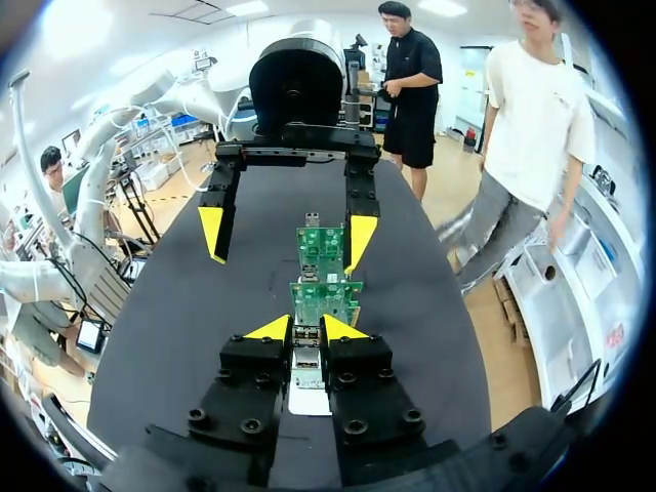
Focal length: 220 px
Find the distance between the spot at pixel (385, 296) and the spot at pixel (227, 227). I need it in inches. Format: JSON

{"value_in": 10.8}

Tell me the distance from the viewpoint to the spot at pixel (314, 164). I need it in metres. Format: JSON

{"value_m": 0.701}

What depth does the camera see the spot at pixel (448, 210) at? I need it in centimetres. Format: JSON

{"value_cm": 173.3}

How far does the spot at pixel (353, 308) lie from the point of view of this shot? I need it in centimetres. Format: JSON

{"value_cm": 19.7}

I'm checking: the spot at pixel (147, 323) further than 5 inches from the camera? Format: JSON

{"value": true}

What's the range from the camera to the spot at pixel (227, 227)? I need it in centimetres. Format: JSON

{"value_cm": 15.1}

